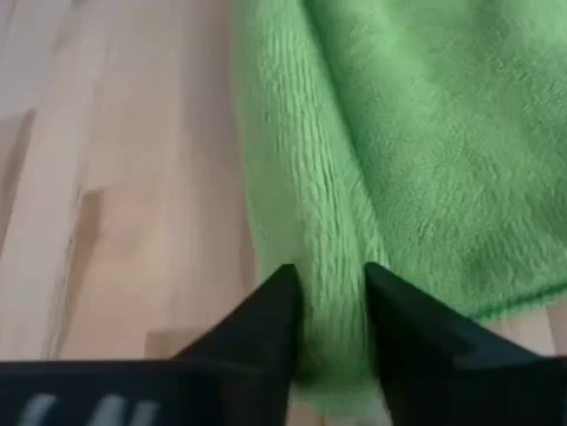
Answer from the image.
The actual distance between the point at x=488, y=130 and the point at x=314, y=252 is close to 7.3 centimetres.
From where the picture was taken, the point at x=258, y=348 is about 6.1 centimetres away.
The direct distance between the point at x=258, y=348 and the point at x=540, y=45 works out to 13.3 centimetres.
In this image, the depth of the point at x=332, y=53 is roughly 14.4 centimetres.
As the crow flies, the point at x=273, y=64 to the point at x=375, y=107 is 3.8 centimetres.
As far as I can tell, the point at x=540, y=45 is 12.3 centimetres from the camera.
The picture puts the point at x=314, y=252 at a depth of 9.6 centimetres.
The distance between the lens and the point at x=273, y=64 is 12.8 centimetres.
